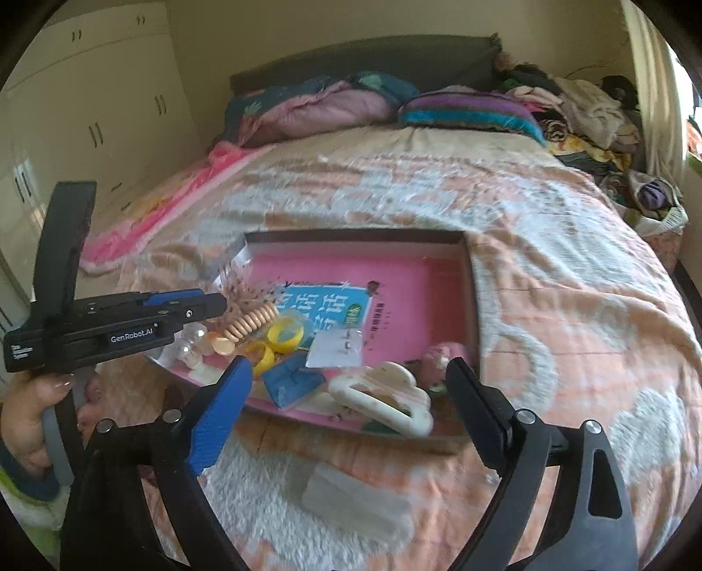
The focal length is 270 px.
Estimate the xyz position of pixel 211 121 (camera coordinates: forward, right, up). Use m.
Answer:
(2.072, -1.388, 1.689)

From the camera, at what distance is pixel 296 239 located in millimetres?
346

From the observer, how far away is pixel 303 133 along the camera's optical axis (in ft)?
3.72

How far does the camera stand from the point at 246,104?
106.9 centimetres

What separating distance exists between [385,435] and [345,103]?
130.2 centimetres

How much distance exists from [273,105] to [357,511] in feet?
4.61

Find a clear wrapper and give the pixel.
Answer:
(356, 501)

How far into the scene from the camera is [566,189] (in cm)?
40.0

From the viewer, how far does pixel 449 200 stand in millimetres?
418

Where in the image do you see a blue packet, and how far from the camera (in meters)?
[290, 380], 0.187 meters

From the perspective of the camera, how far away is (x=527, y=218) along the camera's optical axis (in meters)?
0.35

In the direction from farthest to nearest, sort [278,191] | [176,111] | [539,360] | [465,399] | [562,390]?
[176,111], [278,191], [539,360], [562,390], [465,399]

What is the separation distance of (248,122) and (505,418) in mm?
1418

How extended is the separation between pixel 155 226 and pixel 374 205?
614 mm

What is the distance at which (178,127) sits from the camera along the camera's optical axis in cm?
195.7

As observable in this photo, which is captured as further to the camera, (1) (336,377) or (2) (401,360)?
(2) (401,360)

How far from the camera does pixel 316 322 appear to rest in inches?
10.18

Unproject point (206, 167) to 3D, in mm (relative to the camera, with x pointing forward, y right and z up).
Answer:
(1108, -708, 601)

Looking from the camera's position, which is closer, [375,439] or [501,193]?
[375,439]
